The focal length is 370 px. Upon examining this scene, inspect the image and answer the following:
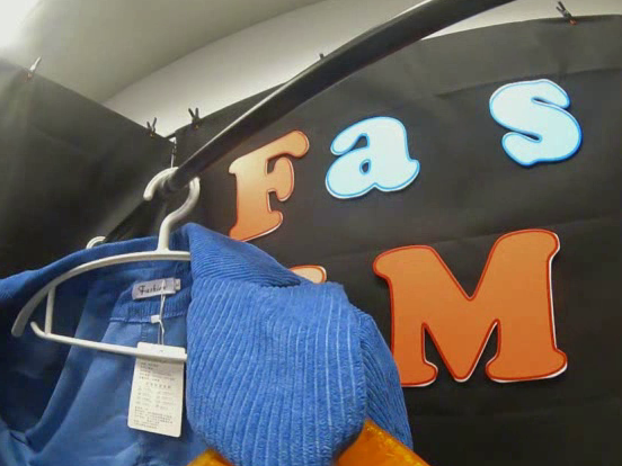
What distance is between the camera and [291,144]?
1.037 m

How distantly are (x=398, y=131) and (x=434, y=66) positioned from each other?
10.68 inches

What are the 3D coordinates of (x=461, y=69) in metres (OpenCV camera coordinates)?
(0.412, -0.508, 0.830)

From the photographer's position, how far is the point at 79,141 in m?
1.001

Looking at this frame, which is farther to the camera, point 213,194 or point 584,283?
point 213,194

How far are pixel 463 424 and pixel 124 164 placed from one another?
132.3cm

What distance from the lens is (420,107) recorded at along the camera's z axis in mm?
855

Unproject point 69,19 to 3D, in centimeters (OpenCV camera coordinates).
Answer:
(-177.2, -183.6, 177.9)

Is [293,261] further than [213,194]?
No

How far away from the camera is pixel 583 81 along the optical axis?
63.4cm

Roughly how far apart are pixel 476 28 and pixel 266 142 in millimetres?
792

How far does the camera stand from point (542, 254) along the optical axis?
59.6 centimetres

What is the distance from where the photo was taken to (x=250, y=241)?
982 mm

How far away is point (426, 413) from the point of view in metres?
0.609

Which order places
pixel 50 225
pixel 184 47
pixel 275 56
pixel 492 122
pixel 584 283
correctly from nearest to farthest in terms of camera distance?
1. pixel 584 283
2. pixel 492 122
3. pixel 50 225
4. pixel 275 56
5. pixel 184 47

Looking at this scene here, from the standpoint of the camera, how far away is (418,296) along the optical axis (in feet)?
2.292

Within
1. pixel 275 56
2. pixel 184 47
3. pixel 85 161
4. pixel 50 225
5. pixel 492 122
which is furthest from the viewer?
pixel 184 47

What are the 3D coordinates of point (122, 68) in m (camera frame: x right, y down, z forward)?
(-1.484, -1.509, 2.309)

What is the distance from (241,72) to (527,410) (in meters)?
2.080

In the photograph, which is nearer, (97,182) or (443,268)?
(443,268)

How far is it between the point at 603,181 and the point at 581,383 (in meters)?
0.456

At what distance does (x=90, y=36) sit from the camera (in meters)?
2.001

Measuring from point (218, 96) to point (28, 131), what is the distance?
3.517ft
